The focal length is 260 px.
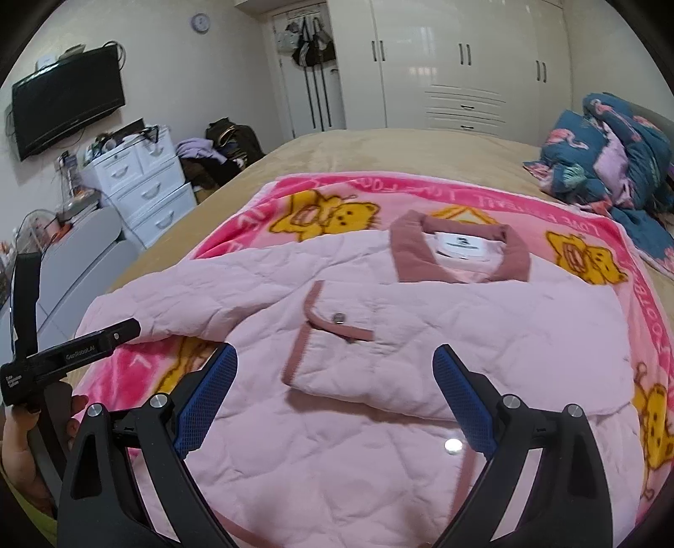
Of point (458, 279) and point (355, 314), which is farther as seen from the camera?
point (458, 279)

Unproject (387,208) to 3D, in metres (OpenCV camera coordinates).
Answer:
(0.111, -0.146, 0.536)

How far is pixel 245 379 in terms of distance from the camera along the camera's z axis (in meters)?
0.241

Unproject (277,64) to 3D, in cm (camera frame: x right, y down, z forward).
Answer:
(-71.8, -263.0, 233.5)

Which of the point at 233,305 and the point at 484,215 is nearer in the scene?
the point at 233,305

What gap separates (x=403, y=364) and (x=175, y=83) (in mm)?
2307

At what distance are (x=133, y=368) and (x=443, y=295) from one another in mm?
434

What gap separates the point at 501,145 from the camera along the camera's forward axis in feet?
3.477

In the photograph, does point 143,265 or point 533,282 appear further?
point 143,265

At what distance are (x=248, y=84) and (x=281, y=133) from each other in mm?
928

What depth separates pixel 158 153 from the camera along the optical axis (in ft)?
3.604

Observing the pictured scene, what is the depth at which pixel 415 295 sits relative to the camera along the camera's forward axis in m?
0.279

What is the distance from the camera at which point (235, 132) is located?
1798 millimetres

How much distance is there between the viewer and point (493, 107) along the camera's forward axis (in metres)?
1.684

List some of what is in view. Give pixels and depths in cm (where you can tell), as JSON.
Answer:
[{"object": "pale pink quilted jacket", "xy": [379, 332], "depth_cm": 24.7}, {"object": "dusty-rose collar", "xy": [514, 257], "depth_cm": 32.4}, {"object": "wall television", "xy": [68, 100]}, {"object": "pink bear-print blanket", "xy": [337, 210], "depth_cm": 54.8}, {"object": "tan bed", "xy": [379, 152], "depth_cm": 95.6}]

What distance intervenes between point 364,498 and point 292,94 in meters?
3.529

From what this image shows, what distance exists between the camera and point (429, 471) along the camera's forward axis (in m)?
0.159

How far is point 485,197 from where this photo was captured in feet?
1.772
